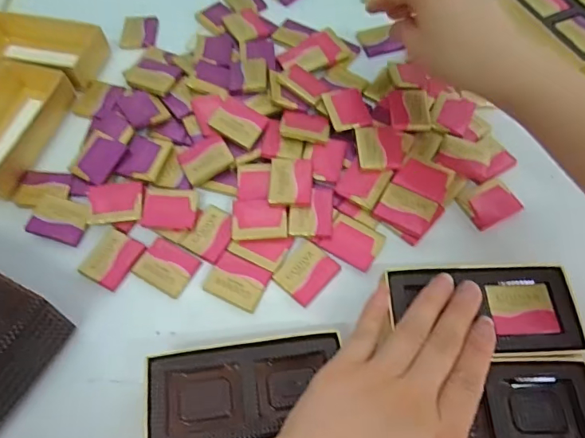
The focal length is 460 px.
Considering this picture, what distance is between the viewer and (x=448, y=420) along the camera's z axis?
0.23 meters

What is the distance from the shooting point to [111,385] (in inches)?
11.42

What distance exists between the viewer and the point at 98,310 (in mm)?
312

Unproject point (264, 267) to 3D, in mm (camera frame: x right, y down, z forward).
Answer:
(-20, 35, 322)

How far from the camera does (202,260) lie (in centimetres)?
32.6

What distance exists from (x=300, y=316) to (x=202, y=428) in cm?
9.5

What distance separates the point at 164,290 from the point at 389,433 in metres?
0.18

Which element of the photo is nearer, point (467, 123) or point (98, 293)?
point (98, 293)

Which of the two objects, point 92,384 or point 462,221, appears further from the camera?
point 462,221

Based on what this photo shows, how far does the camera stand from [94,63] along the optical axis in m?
0.41

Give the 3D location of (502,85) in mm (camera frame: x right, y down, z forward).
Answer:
(131, -83, 285)

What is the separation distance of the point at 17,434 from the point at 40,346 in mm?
55

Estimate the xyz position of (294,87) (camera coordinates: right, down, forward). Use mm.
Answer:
(2, -110, 381)

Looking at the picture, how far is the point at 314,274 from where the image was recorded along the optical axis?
320mm

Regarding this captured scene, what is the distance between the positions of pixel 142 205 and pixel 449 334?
0.756 feet

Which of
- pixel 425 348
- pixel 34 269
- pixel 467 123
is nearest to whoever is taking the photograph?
pixel 425 348

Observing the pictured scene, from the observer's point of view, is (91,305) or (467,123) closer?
(91,305)

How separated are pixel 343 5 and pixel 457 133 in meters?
0.19

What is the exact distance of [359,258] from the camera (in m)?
0.33

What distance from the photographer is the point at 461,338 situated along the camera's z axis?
0.26 meters

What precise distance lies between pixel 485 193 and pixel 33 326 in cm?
31.9

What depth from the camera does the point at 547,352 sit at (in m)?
0.27

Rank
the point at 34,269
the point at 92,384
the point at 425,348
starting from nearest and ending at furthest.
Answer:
the point at 425,348 < the point at 92,384 < the point at 34,269
